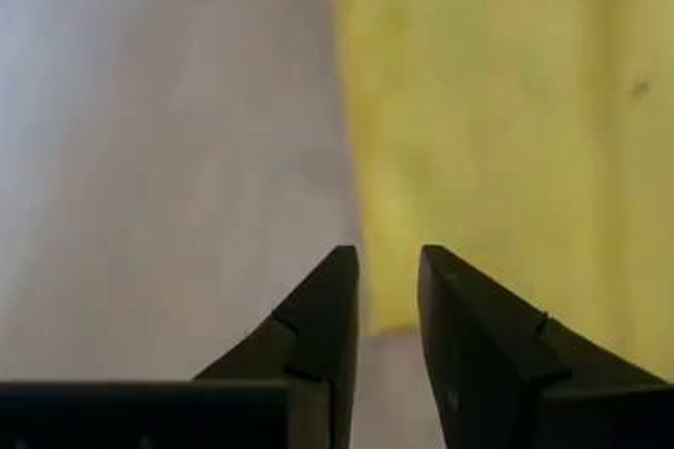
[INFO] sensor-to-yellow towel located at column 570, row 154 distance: 6.7 inches
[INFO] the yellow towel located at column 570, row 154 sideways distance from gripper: 2.5 inches to the right
